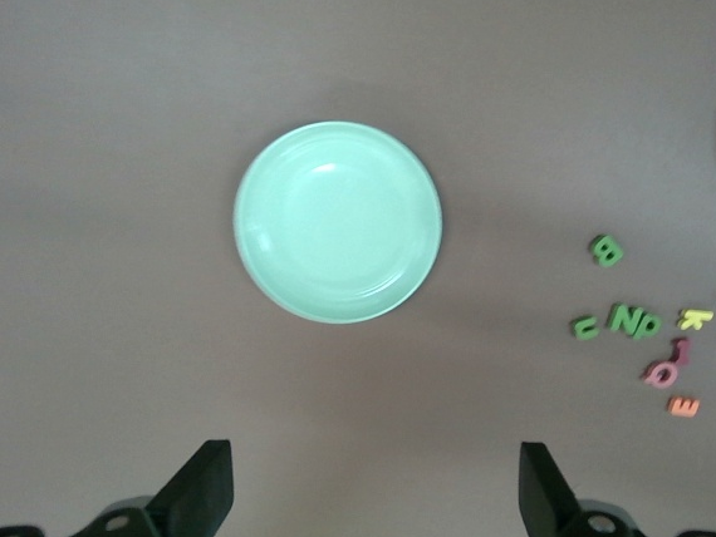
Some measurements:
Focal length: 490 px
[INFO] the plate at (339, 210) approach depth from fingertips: 13.5 inches
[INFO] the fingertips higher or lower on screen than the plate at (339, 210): lower
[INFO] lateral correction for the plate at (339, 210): left
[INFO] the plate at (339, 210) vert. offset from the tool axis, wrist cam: up by 4.3 inches
